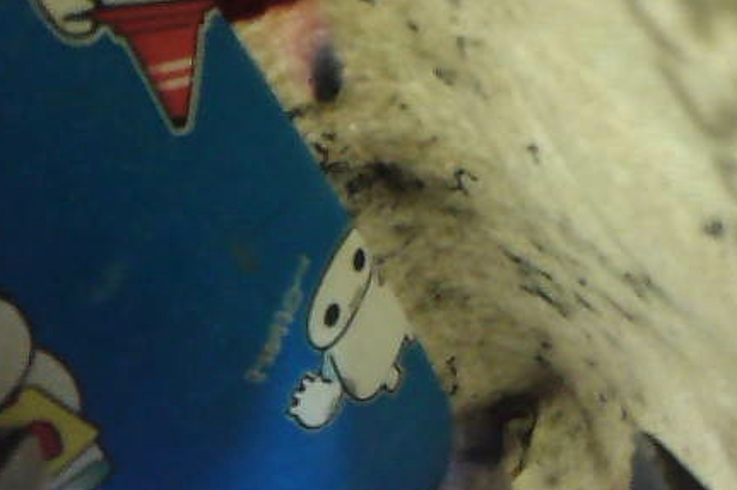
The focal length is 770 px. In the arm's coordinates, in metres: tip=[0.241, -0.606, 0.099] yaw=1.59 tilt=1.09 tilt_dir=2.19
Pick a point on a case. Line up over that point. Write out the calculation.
Case: pixel (98, 268)
Where the gripper would land: (195, 408)
Offset right in the image ≈ -0.015 m
Offset up in the image ≈ 0.021 m
Image right, in the arm's axes = (cos(yaw), sin(yaw)) = (cos(1.59), sin(1.59)) = (-0.019, 1.000)
Image up, in the arm's axes = (-sin(yaw), cos(yaw)) = (-1.000, -0.019)
Move = offset right × image right + offset up × image up = -0.015 × (-0.019, 1.000) + 0.021 × (-1.000, -0.019) = (-0.021, -0.015) m
Goal = tip + move = (0.241, -0.606) + (-0.021, -0.015) = (0.220, -0.621) m
Length of the move = √((-0.021)² + (-0.015)²) = 0.026 m
Lined up before moving (within 0.02 m)? 0.026 ≥ 0.02, so no
